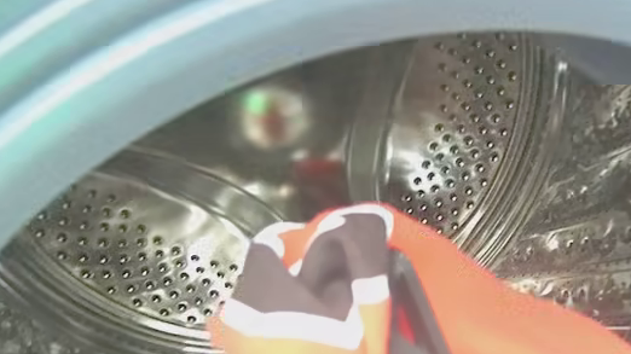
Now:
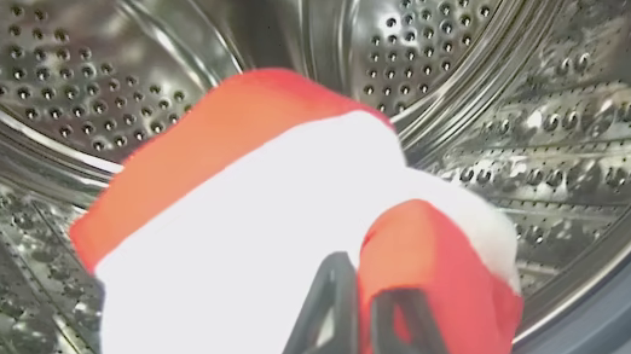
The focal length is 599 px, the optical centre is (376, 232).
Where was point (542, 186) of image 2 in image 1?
[569, 303]
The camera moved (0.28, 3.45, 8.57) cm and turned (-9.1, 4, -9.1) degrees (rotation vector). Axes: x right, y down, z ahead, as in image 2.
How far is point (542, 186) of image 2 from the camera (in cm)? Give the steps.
In image 1: (569, 303)
Lens distortion: small
Without the rotation = (569, 303) rotated by (9.1, -4, 9.1) degrees = (517, 233)
Parallax in y = 233 - 186 = 47 px
Pixels from centre = 233 - 232 = 1 px
Depth = (focal length × move down - pixels from centre × move ahead) / parallax = (599 × 3.45 - 1 × 8.57) / 47 = (2066.55 - 8.57) / 47 = 2057.98 / 47 = 43.8 cm
